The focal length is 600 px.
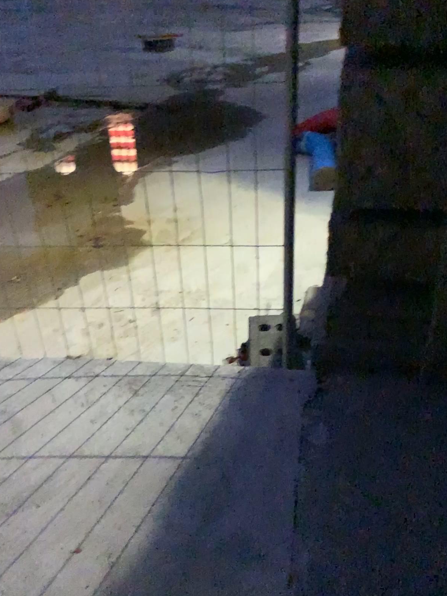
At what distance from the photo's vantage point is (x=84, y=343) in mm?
2976

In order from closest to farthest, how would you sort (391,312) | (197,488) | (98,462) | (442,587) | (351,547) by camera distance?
1. (442,587)
2. (351,547)
3. (197,488)
4. (98,462)
5. (391,312)

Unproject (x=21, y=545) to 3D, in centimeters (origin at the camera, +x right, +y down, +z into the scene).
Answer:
(-58, 71, 173)

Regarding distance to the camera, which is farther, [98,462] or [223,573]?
[98,462]

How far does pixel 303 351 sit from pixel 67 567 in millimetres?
1351

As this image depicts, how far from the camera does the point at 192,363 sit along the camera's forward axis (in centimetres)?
288

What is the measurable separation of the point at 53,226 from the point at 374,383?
2.98 m

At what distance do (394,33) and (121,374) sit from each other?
1538 millimetres

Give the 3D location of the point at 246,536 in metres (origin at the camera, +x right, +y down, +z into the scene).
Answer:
(0.06, 0.67, 1.68)

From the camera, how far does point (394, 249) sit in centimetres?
212

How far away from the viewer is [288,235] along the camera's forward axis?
2529 millimetres

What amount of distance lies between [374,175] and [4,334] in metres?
1.95

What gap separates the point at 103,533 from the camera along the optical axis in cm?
173

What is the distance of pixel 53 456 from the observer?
202cm

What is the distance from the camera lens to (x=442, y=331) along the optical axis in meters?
2.16

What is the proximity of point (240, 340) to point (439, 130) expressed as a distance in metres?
1.47

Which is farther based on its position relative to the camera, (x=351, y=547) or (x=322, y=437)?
(x=322, y=437)

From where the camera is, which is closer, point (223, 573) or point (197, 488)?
point (223, 573)

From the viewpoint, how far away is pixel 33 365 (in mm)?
2503

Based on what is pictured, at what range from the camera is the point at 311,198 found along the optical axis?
4.44 metres

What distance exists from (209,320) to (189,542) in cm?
150

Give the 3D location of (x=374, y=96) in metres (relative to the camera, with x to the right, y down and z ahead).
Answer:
(0.47, -0.63, 1.88)

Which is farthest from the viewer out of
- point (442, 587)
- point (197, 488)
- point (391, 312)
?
point (391, 312)
